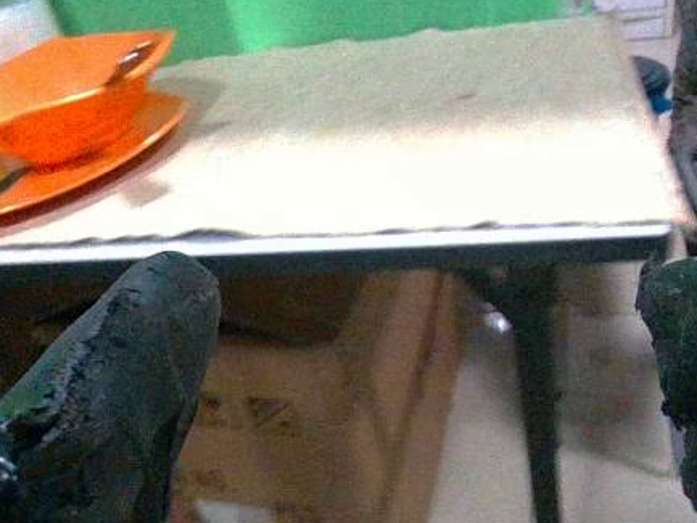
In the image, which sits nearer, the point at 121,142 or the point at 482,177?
the point at 482,177

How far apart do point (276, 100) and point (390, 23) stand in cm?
14.3

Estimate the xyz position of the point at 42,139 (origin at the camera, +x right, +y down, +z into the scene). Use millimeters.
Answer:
(-214, -86, 465)

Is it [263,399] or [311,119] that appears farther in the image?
[263,399]

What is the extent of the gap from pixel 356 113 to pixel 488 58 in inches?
4.77

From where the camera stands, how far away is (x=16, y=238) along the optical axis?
0.43m

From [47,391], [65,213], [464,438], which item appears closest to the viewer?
[47,391]

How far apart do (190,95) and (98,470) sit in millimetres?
563

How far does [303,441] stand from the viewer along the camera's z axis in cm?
63.9

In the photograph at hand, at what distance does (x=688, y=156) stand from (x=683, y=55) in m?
0.13

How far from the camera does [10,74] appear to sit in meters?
0.55

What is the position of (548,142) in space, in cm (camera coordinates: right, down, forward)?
(12.0, -7.1, 38.0)

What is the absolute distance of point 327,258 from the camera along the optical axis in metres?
0.35

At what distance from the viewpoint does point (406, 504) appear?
0.81 m

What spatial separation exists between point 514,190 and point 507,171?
2.3 cm

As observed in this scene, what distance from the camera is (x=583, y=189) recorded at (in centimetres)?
32.9

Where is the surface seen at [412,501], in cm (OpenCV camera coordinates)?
(8.2, 30.1, 83.0)

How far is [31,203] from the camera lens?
442mm

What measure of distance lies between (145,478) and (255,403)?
1.855 ft

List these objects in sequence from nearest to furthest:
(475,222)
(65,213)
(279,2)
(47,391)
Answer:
(47,391)
(475,222)
(65,213)
(279,2)

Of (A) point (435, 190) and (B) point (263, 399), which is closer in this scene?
(A) point (435, 190)

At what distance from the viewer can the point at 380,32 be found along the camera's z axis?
0.60 meters

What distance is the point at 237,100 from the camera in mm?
556
